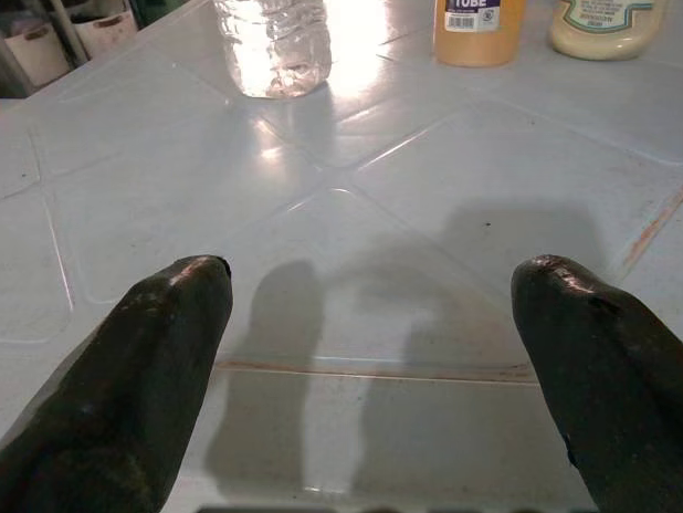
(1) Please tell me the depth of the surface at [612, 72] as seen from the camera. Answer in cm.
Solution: 25 centimetres.
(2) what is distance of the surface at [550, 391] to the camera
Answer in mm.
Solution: About 87 millimetres.
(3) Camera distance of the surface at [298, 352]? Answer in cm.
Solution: Approximately 13 centimetres.
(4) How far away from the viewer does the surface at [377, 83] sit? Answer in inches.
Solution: It's roughly 11 inches from the lens.
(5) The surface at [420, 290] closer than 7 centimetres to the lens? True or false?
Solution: False
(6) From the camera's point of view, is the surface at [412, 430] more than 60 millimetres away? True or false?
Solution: True
